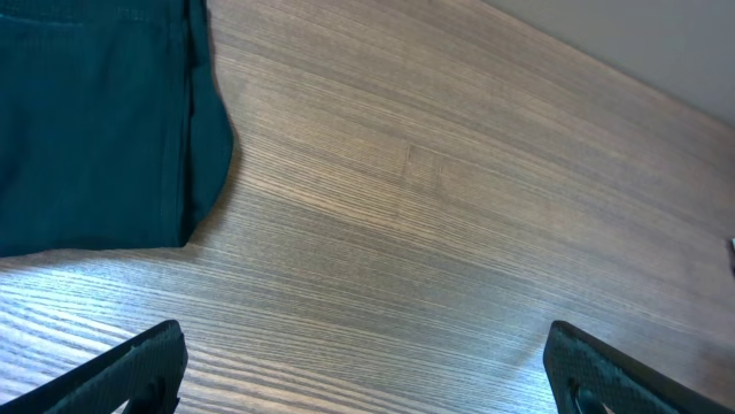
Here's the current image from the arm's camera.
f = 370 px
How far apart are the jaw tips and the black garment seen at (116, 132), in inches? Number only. 9
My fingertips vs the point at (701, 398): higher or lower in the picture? higher
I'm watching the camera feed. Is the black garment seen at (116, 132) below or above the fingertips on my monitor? above
